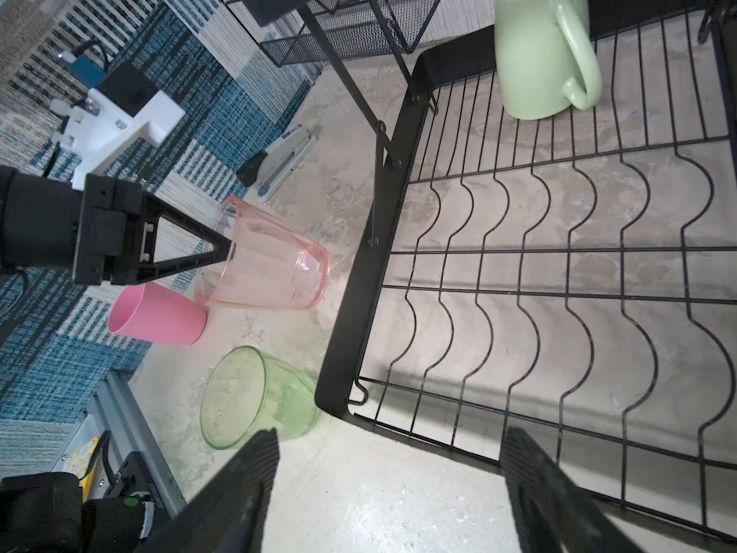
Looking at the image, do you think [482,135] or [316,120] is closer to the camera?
[482,135]

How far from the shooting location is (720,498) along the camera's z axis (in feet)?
0.549

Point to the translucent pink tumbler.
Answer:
(281,277)

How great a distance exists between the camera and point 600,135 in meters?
0.281

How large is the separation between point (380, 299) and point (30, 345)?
2.036 feet

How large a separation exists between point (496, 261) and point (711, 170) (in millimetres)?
168

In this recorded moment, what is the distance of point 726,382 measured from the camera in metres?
0.181

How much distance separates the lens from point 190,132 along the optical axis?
0.620m

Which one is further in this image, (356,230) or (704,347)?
(356,230)

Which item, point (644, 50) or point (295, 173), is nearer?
point (644, 50)

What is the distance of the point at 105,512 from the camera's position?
0.378 metres

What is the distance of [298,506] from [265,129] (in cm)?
67.9

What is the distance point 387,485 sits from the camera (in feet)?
0.922

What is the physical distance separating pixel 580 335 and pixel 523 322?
4.1 cm

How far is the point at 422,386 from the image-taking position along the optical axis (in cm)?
28.7

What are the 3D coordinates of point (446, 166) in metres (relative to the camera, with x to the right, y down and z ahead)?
(0.096, -0.125, 0.370)

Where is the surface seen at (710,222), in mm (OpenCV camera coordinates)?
(250, -37, 210)

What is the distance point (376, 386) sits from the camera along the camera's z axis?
0.317m
